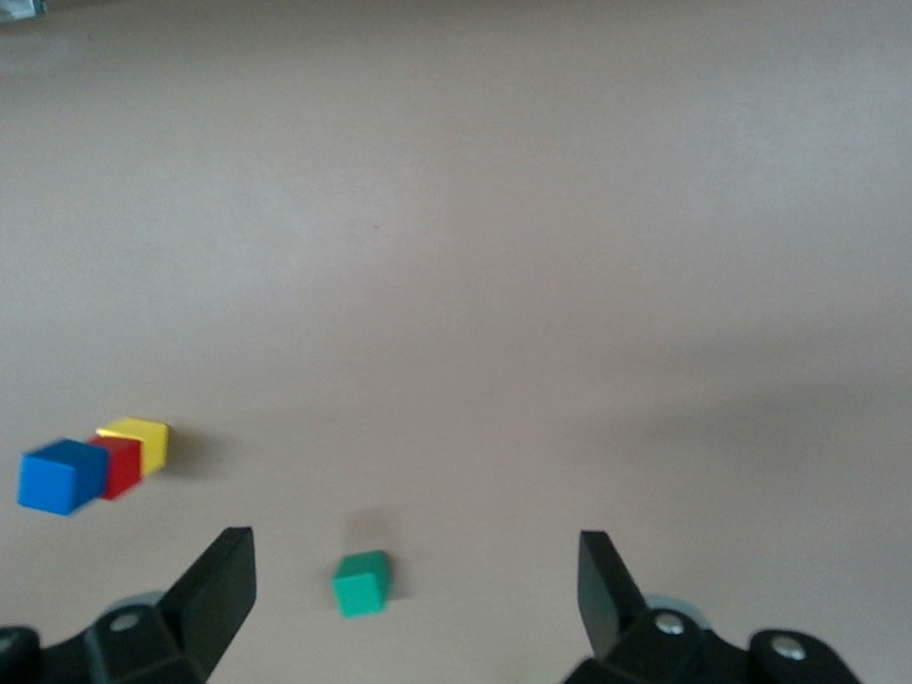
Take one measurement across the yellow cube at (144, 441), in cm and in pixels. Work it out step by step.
True span ≈ 6.8 cm
Endpoints: (120, 419), (165, 460)
Apparent span = √((165 - 120)² + (460 - 419)²) = 61 px
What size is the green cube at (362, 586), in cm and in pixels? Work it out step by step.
True span ≈ 6.3 cm
Endpoints: (357, 555), (367, 613)
Apparent span = √((367 - 357)² + (613 - 555)²) = 59 px
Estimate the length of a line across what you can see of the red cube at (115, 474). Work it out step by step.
True span ≈ 6.2 cm
Endpoints: (115, 438), (115, 499)
Apparent span = 499 - 438 = 61 px
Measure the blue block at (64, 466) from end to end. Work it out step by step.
True span ≈ 6.9 cm
Endpoints: (58, 513), (68, 439)
Apparent span = √((68 - 58)² + (513 - 439)²) = 75 px
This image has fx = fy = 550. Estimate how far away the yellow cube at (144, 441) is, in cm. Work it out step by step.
Depth = focal length × true span / apparent span = 550 × 6.8 / 61 = 61.3 cm
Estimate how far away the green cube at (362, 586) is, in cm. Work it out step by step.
Depth = focal length × true span / apparent span = 550 × 6.3 / 59 = 58.7 cm
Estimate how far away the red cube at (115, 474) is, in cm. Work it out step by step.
Depth = focal length × true span / apparent span = 550 × 6.2 / 61 = 55.9 cm
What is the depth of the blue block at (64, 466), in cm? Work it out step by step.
Depth = focal length × true span / apparent span = 550 × 6.9 / 75 = 50.6 cm
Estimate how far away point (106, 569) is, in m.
0.669
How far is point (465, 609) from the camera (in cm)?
65.6
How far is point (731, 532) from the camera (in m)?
0.623
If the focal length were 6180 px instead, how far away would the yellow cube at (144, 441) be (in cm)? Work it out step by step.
Depth = focal length × true span / apparent span = 6180 × 6.8 / 61 = 688.9 cm
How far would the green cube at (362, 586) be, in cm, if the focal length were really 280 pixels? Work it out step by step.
Depth = focal length × true span / apparent span = 280 × 6.3 / 59 = 29.9 cm
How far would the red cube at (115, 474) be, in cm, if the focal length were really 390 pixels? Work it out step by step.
Depth = focal length × true span / apparent span = 390 × 6.2 / 61 = 39.6 cm
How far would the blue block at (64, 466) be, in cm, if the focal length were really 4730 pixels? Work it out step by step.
Depth = focal length × true span / apparent span = 4730 × 6.9 / 75 = 435.2 cm
